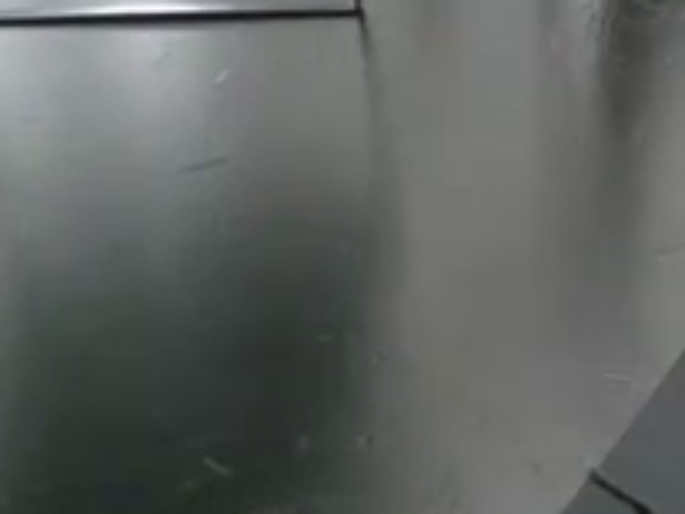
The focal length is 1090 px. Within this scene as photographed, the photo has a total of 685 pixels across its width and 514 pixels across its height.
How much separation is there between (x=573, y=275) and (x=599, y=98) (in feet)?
0.38

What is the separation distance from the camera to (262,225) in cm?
38.0

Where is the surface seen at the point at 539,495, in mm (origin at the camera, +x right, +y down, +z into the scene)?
(48, 58, 261)

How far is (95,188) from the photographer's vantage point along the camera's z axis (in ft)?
1.37

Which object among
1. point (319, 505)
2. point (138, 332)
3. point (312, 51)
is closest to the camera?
point (319, 505)

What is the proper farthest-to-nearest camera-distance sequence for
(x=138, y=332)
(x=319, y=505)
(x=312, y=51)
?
(x=312, y=51)
(x=138, y=332)
(x=319, y=505)

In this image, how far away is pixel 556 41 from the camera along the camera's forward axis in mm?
463

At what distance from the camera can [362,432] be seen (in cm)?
29.1

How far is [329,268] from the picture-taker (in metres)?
0.35

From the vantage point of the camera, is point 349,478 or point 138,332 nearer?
point 349,478

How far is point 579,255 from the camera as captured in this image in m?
0.34

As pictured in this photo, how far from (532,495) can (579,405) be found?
32 millimetres

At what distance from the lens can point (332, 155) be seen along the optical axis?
1.347 feet

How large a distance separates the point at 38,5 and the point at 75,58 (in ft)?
0.24

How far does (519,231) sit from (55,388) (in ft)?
0.46

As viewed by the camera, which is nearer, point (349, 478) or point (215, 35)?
point (349, 478)

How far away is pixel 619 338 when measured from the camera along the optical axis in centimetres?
30.0

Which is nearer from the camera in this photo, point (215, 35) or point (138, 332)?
point (138, 332)

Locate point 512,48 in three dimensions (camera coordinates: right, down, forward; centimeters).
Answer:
(7.3, -9.0, 46.3)

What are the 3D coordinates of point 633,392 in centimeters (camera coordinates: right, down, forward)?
(7.7, 3.7, 28.2)

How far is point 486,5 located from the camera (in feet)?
1.65

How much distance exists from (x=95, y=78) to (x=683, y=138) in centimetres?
25.1

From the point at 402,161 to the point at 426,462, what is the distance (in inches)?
5.90
